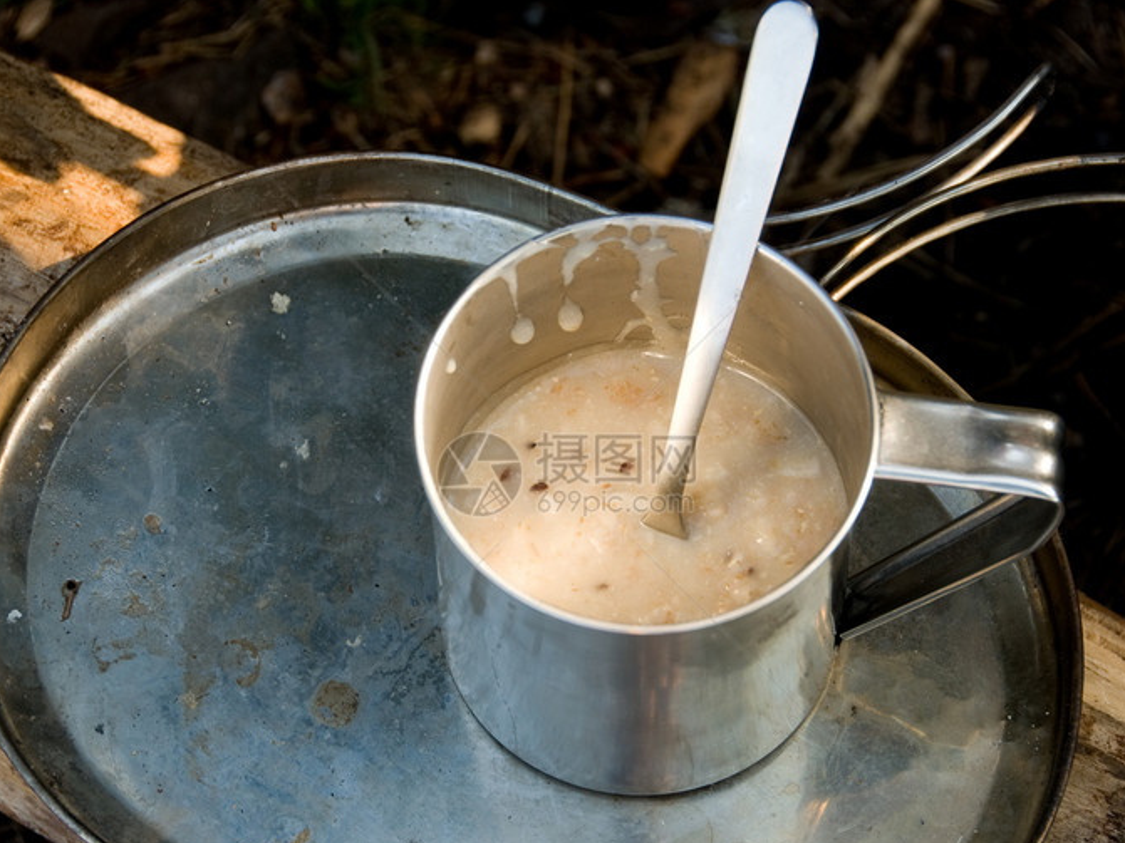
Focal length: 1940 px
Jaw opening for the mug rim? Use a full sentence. A grasp on the mug rim requires a jaw opening of about 3.4 inches.
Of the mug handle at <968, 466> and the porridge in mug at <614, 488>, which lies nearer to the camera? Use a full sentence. When the mug handle at <968, 466> and the porridge in mug at <614, 488> are compared by distance to the camera, the closer is the mug handle.
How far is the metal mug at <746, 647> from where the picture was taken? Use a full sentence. The z-distance from the camera to the metal mug at <746, 647> is 14.3 inches.
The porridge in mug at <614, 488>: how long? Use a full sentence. The object referred to as the porridge in mug at <614, 488> is roughly 3.3 inches long.
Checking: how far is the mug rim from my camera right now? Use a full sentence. Along the camera's viewing axis, the mug rim is 13.6 inches out.
